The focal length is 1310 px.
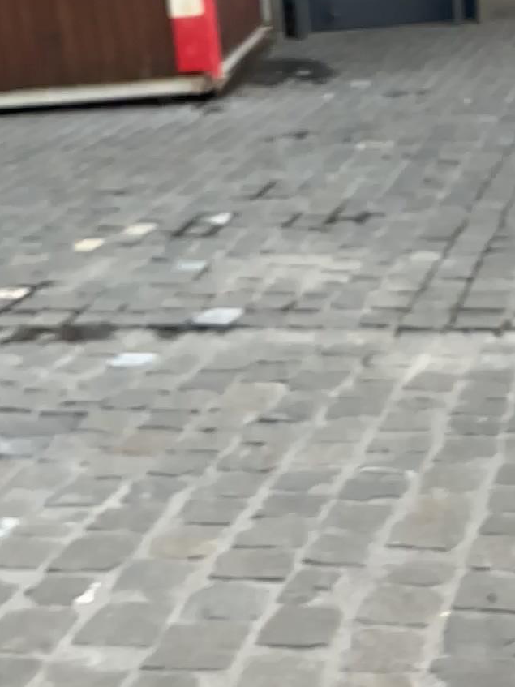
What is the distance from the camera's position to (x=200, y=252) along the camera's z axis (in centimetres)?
359

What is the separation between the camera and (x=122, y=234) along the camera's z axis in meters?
3.86

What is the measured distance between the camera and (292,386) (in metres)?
2.50

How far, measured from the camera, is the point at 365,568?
1.73 m

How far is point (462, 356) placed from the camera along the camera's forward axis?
258 cm

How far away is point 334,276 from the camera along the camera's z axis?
3.25m

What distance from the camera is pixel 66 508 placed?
203cm

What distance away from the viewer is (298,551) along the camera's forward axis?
1806mm

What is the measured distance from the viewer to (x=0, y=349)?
2901 mm
